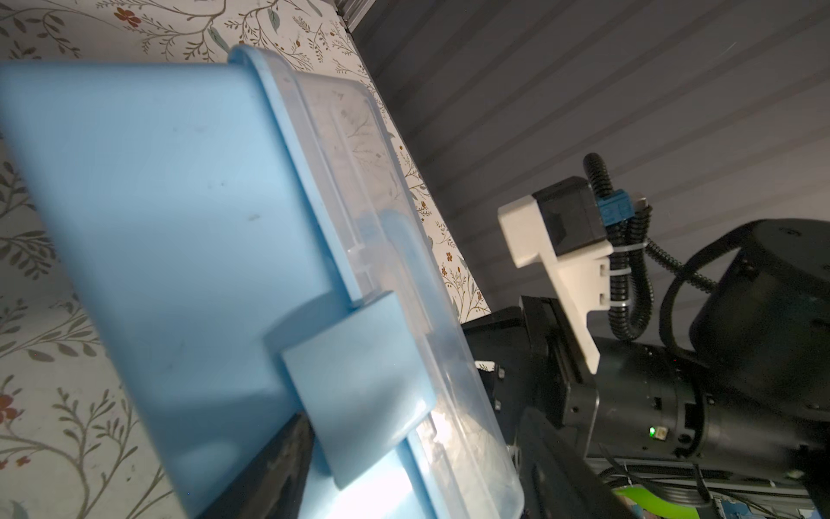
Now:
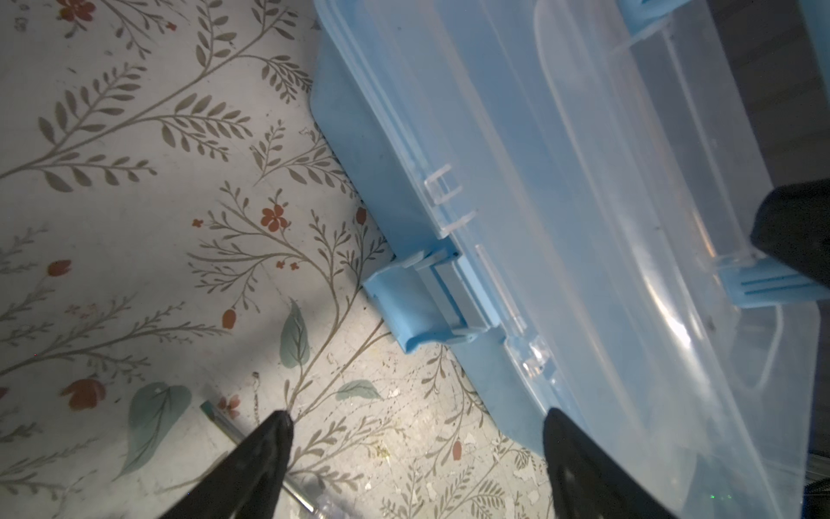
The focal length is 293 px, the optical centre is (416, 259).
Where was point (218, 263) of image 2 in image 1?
out of view
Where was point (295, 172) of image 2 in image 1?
[39, 352]
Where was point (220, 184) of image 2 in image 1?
out of view
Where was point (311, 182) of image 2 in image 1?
[61, 358]
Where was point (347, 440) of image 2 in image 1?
out of view
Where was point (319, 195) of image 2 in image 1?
[72, 370]
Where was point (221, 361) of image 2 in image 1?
out of view
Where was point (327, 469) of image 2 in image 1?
out of view
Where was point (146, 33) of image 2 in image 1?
out of view
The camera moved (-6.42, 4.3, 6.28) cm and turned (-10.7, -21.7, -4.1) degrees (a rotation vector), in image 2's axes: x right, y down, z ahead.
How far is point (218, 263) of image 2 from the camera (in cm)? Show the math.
Same point in image 1: out of view, so can't triangulate
Depth ≈ 14.0 cm
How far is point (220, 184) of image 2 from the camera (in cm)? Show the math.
Same point in image 1: out of view, so can't triangulate
Depth ≈ 14.5 cm
